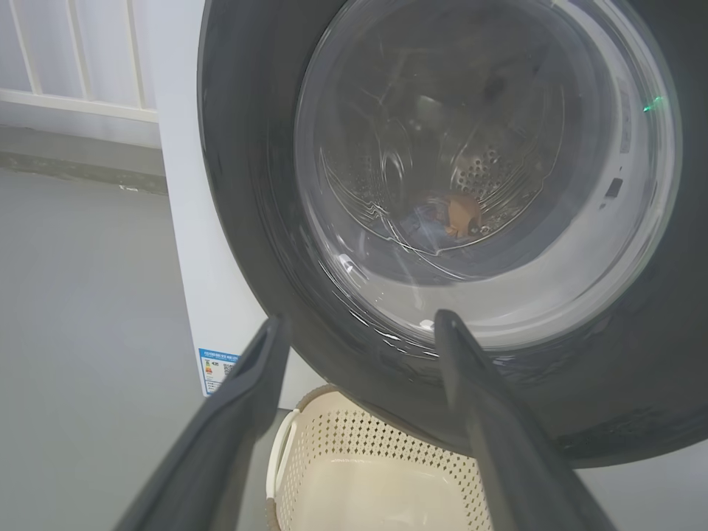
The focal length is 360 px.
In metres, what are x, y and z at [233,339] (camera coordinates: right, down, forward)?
(-0.166, 0.104, 0.511)

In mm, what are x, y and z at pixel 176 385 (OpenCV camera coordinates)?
(-298, 203, 622)

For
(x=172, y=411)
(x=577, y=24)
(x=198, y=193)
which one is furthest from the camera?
(x=172, y=411)

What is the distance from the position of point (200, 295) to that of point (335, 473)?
0.33 metres

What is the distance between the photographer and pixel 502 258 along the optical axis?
0.43 meters

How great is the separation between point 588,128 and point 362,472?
0.55 m

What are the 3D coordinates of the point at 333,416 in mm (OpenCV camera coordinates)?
(-27, 215, 517)

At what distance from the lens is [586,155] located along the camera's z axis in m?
0.36

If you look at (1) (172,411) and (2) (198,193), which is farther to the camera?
(1) (172,411)

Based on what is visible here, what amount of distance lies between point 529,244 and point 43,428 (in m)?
0.72

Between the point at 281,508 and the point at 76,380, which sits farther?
the point at 76,380

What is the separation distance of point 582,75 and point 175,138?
1.334ft

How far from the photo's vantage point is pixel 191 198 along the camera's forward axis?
403mm

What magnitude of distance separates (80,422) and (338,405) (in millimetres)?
395

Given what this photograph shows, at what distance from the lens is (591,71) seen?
1.027 feet

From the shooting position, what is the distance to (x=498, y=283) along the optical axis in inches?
16.30

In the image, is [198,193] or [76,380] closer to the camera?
[198,193]

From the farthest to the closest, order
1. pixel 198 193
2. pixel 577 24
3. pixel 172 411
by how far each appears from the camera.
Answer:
pixel 172 411 → pixel 198 193 → pixel 577 24

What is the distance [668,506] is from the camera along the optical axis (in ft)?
1.70

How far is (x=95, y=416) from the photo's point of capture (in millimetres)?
563

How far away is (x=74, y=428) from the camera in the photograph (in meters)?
0.54

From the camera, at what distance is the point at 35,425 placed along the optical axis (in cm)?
53.5

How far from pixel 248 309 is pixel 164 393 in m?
0.27
